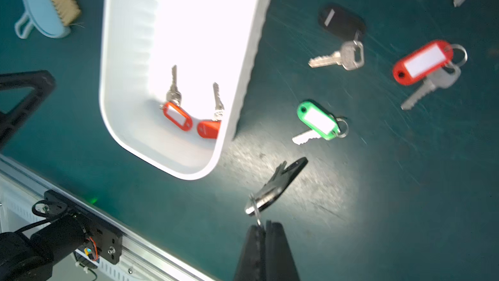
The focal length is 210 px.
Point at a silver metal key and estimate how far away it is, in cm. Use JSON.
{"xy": [440, 80], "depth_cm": 19.8}
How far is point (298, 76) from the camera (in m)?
0.239
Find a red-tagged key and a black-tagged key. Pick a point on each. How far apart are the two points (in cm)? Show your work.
Red-tagged key: pixel (412, 68), depth ≈ 20.0 cm
Black-tagged key: pixel (338, 20), depth ≈ 21.3 cm
Gap in the image plane ≈ 8.0 cm
Depth gap = 21.3 − 20.0 = 1.3 cm
Straight-line distance = √(gap in the image plane² + depth gap²) = √(8.0² + 1.3²) = 8.1 cm
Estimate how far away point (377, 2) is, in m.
0.203
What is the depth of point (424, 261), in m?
0.233
